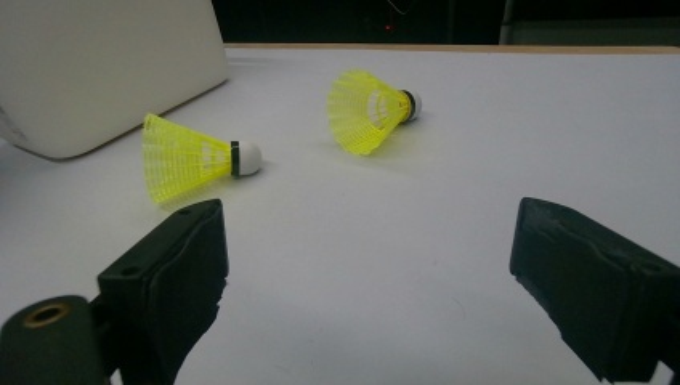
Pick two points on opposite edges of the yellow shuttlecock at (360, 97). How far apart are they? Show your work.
True size: about 5.9 cm
Opposite edges: (342, 74), (389, 133)
Size in the image = sqrt((389 - 342)^2 + (133 - 74)^2) = 75 px
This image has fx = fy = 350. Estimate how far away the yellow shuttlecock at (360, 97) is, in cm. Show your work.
Distance = focal length * true size / size in the image = 350 * 5.9 / 75 = 27.5 cm
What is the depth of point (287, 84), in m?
0.436
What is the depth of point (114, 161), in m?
0.328
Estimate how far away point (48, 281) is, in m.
0.210
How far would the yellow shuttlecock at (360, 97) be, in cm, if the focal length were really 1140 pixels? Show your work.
Distance = focal length * true size / size in the image = 1140 * 5.9 / 75 = 89.7 cm
